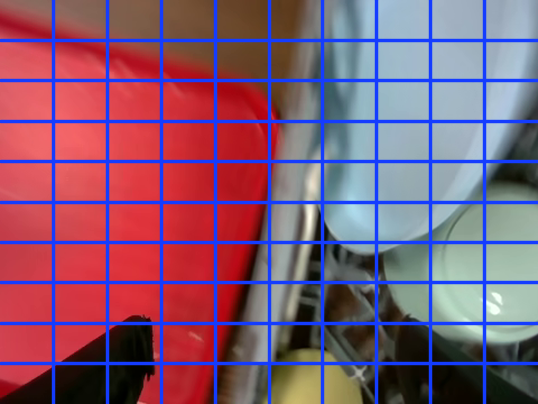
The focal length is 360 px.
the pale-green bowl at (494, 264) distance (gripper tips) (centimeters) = 20
